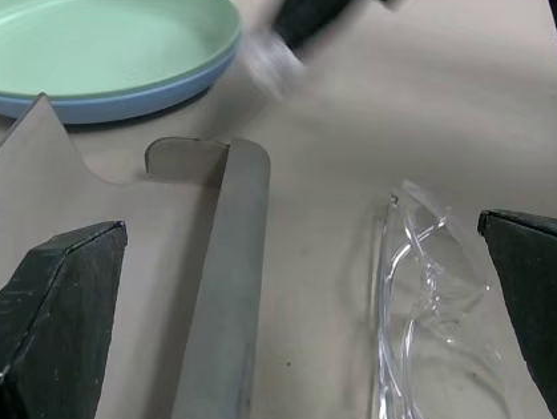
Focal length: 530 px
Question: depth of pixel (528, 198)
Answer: 9.4 inches.

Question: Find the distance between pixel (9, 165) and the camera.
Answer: 6.7 inches.

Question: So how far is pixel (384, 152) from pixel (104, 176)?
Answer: 5.2 inches.

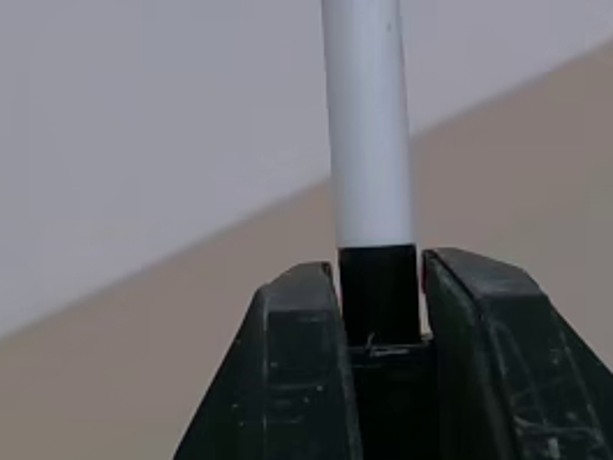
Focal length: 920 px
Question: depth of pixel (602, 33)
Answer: 29.6 inches.

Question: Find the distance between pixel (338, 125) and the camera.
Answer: 3.9 inches.

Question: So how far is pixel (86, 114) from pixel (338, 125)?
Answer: 20.3 inches.

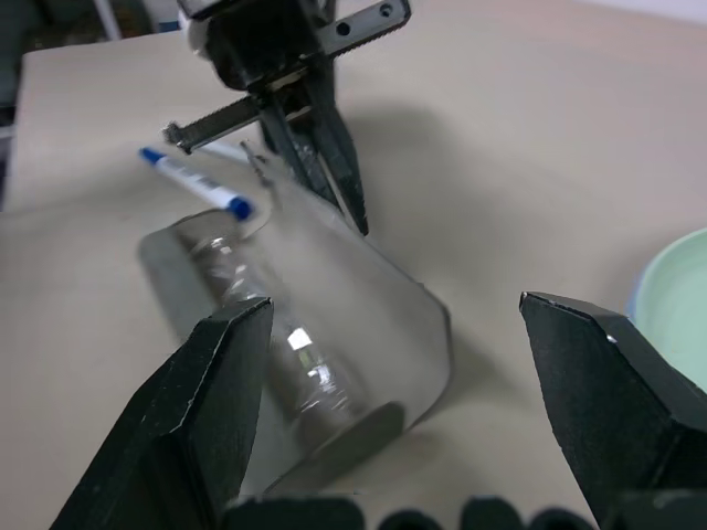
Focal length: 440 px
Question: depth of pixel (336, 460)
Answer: 5.8 inches.

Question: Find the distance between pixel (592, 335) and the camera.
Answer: 2.9 inches.

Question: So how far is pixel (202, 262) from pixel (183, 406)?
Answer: 6.0 inches.

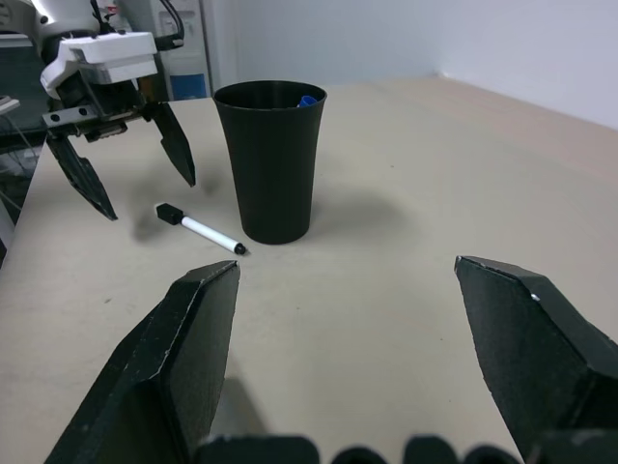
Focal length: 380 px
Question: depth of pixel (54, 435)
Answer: 6.9 inches.

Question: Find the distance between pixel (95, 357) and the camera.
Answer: 8.3 inches.

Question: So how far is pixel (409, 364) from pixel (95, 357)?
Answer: 6.8 inches.

